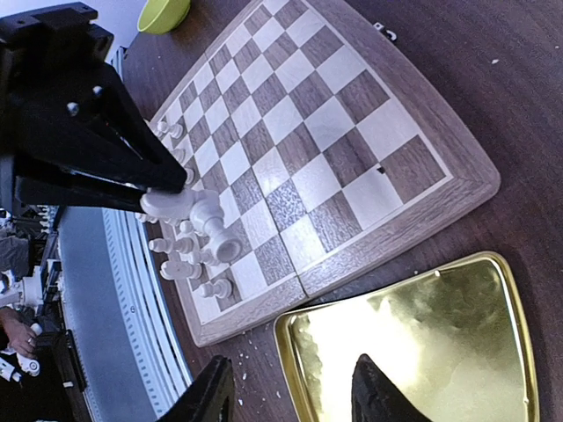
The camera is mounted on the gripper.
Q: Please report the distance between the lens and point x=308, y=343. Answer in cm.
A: Approx. 21.9 centimetres.
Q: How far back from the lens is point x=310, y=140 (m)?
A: Approx. 0.207 metres.
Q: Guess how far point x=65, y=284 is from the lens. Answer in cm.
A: Approx. 64.0 centimetres.
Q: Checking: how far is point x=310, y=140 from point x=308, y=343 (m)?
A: Approx. 0.155 metres.
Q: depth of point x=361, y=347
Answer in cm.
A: Approx. 19.4 centimetres.
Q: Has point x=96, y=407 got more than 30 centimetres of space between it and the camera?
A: Yep.
